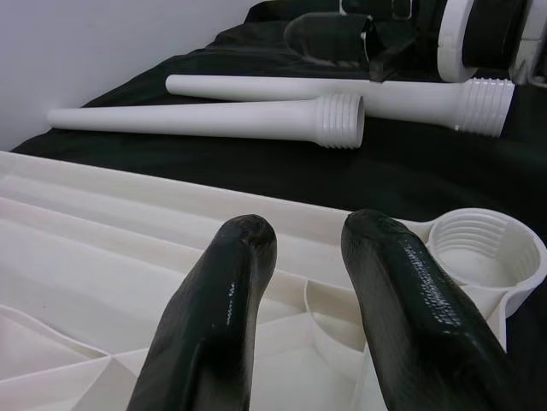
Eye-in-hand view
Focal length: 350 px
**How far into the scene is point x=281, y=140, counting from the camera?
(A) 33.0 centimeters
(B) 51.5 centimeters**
(A)

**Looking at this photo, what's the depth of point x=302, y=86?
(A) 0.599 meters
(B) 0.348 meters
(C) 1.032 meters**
(B)

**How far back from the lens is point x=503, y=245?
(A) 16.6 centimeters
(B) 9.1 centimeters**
(A)

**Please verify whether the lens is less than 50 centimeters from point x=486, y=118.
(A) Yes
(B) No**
(A)

